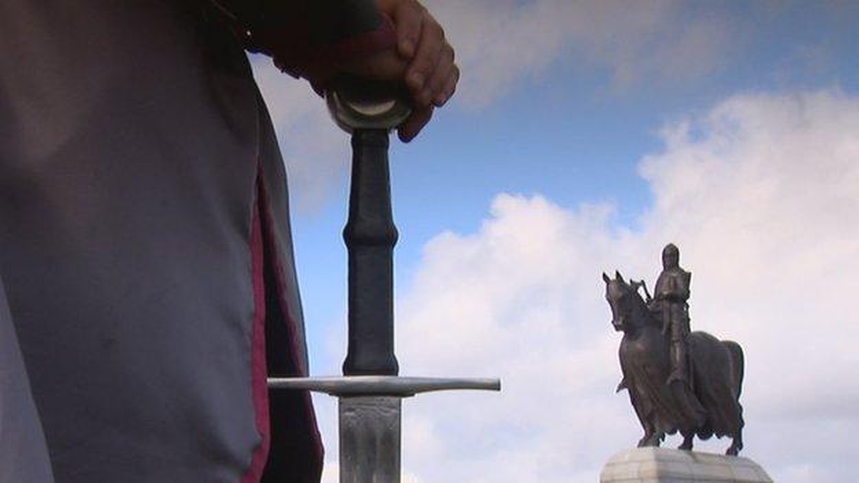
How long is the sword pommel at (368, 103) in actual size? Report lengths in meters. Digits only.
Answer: 0.07
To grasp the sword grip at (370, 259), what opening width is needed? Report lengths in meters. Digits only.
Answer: 0.04
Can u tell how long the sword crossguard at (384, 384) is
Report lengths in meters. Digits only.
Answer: 0.19
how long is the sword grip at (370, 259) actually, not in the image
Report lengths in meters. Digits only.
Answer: 0.21
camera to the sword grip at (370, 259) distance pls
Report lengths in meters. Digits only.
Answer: 1.92
